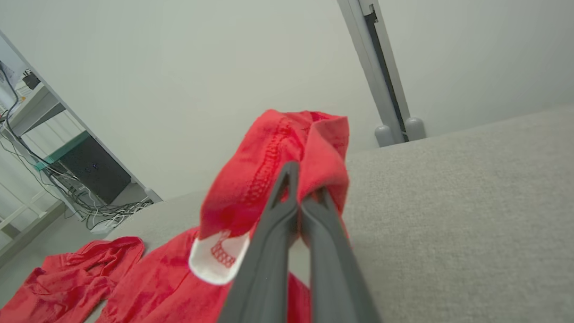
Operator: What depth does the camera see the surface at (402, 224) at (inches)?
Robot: 9.0 inches.
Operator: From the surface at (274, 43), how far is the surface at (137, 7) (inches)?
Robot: 14.2 inches.
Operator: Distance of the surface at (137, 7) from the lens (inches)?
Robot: 25.2 inches.
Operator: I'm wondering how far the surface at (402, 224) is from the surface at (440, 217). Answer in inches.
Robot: 1.3 inches.
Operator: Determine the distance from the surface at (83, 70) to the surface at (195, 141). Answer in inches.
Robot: 16.2 inches.
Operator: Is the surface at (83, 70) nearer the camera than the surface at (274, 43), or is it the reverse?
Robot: The surface at (274, 43).
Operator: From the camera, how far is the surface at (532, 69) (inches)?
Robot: 17.5 inches.
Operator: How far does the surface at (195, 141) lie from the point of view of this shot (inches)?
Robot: 33.4 inches.
